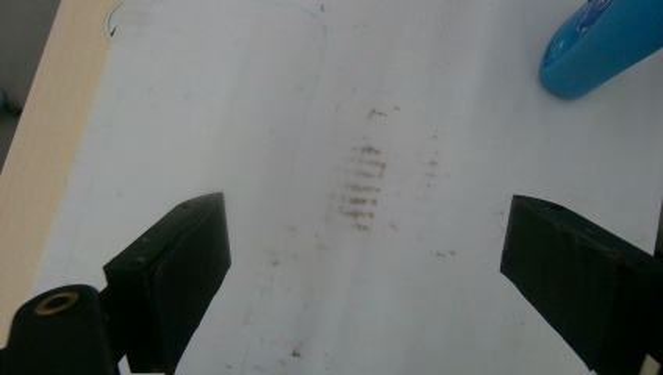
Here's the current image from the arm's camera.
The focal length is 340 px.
How much farther than the blue bottle at column 598, row 47 is point column 594, row 171 from the camera? (Unit: metres) -> roughly 0.053 m
Tell me the distance between the camera and point column 452, row 86. (Unit: metres) -> roughly 0.293 m
How far back from the lens is point column 599, row 242? (Unit: metres) -> roughly 0.065 m
what's the real distance point column 30, row 180 to point column 80, row 83
(Unit: metres) -> roughly 0.103 m
What depth does the camera see point column 122, row 99 at? (Unit: metres) -> roughly 0.317 m
Please report the distance between the lens and point column 80, row 83. (Unit: metres) -> roughly 0.327 m
In this image, is point column 238, row 147 over 0.6 m away from the camera? Answer yes or no. -> no
